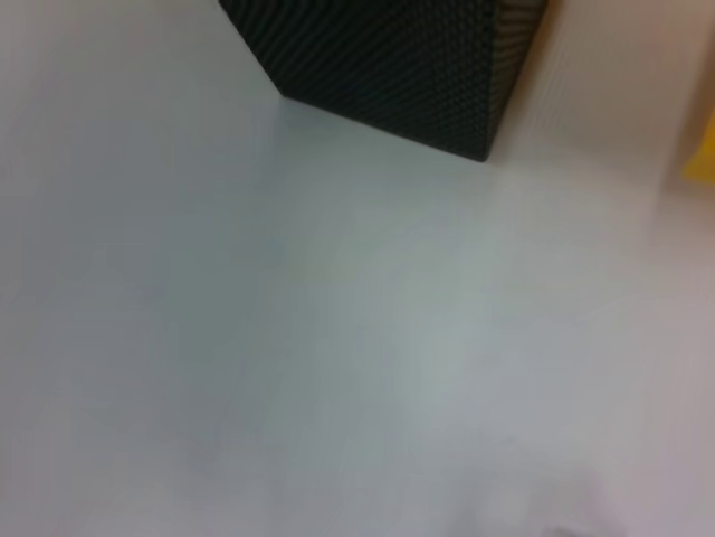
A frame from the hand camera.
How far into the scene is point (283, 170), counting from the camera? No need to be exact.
8 in from the camera.
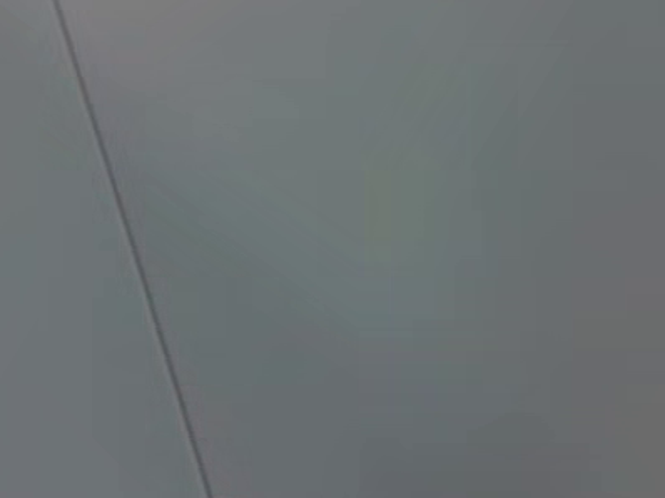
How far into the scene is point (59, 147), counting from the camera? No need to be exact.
22 in from the camera.
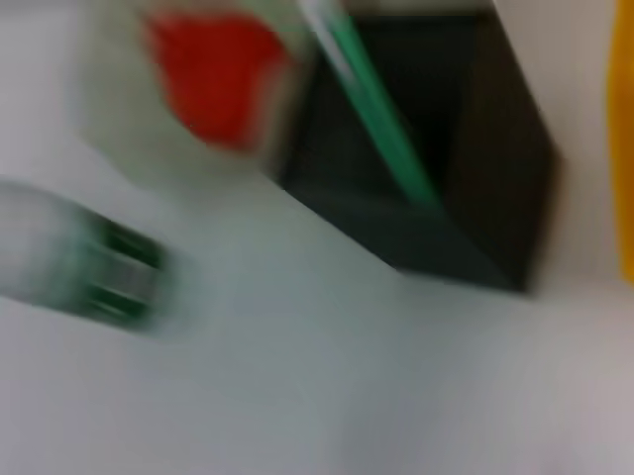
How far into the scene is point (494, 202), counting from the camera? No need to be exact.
9 in from the camera.
